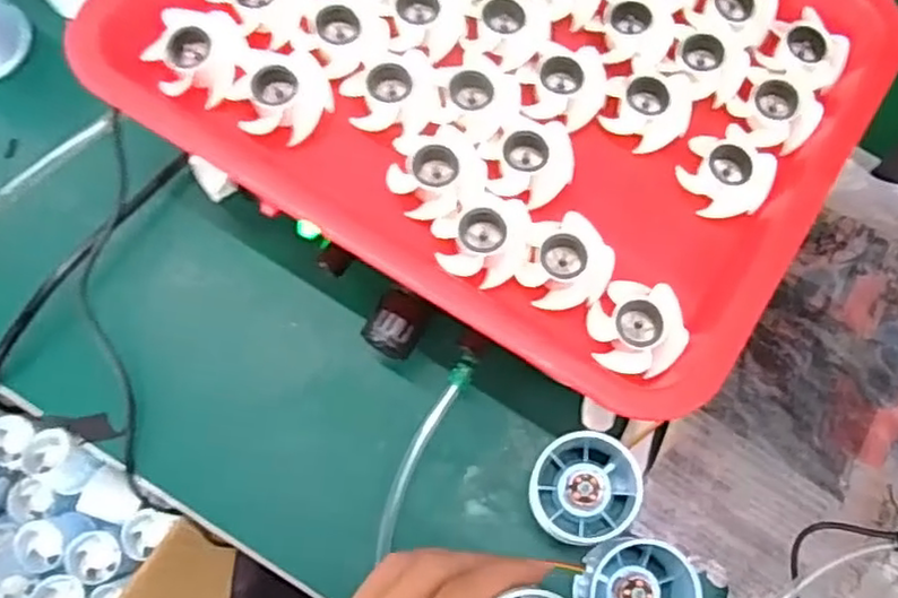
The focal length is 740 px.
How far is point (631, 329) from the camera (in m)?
0.327
